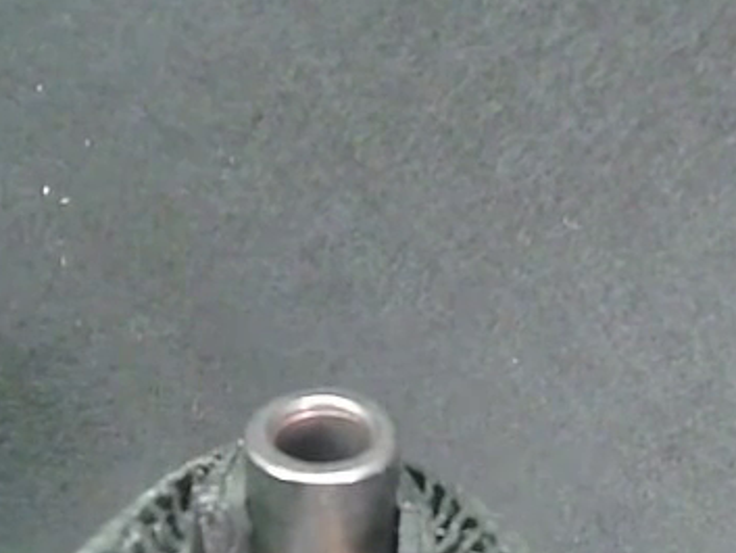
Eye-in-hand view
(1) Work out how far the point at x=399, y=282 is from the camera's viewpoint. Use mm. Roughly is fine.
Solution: approximately 202 mm
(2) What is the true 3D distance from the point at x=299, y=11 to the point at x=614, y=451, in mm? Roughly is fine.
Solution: approximately 116 mm
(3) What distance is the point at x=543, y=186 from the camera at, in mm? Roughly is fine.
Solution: approximately 205 mm
